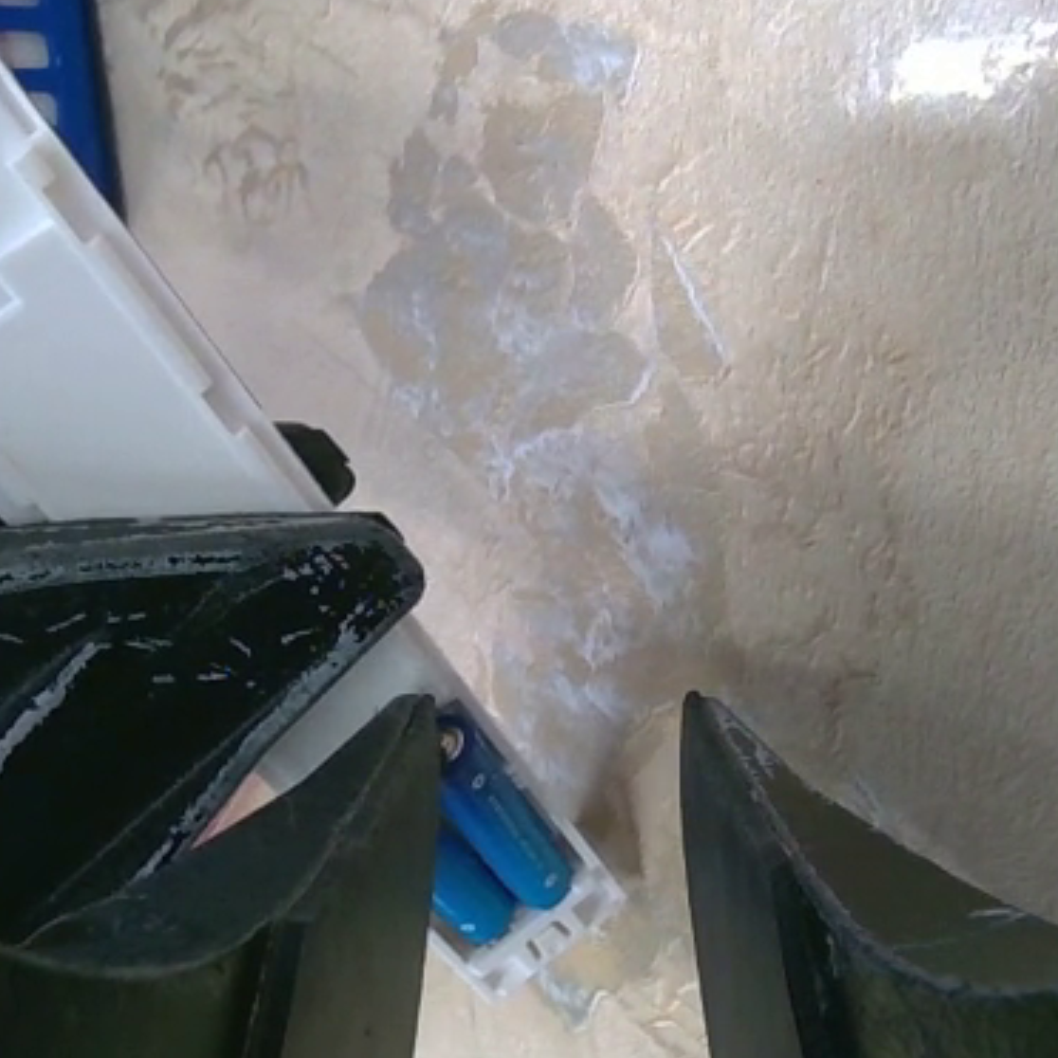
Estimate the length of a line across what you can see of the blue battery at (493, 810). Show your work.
Physical size ≈ 1.1 cm
Edge pixels: (461, 833), (522, 791)
Size in pixels = sqrt((522 - 461)^2 + (833 - 791)^2) = 74 px
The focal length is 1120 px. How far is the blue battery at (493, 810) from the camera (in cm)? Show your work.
Depth = focal length * physical size / size in pixels = 1120 * 1.1 / 74 = 16.6 cm
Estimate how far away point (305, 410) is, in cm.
25.2
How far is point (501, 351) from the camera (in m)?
0.190
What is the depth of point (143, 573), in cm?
11.8
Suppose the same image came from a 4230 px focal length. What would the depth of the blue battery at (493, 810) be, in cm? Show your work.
Depth = focal length * physical size / size in pixels = 4230 * 1.1 / 74 = 62.9 cm
